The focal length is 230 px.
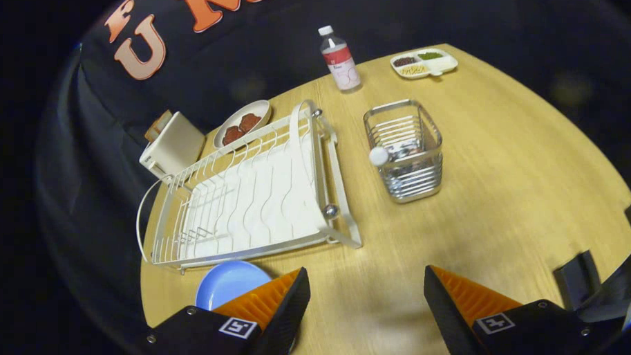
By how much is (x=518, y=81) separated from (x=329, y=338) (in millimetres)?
1130

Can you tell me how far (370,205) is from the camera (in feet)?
0.923

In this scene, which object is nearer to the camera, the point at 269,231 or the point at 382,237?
the point at 382,237

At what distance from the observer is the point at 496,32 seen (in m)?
0.438

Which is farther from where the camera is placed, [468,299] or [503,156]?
[503,156]

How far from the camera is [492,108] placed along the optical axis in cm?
28.4

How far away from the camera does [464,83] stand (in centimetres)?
35.3

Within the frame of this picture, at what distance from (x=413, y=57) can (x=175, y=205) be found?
78.0 cm

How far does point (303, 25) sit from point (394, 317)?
79.0cm

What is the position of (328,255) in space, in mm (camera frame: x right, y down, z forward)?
(13, 109, 261)

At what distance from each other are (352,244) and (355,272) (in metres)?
0.038

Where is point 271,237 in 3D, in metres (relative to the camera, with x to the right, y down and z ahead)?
(-0.068, 0.099, 0.319)

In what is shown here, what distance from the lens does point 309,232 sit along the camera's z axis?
29.4cm

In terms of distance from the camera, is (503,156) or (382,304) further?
(503,156)

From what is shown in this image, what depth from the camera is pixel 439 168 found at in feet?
0.713

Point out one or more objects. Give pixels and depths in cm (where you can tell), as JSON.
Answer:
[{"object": "wire basket", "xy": [406, 151]}, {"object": "white dish rack", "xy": [253, 189], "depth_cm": 40.4}, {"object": "divided snack tray", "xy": [424, 62], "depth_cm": 43.2}, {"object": "clear bottle", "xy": [340, 60]}, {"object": "pale box", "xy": [173, 146], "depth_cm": 54.0}]

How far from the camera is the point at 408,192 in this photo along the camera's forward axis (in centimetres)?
24.2

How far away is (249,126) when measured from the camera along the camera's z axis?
0.562m
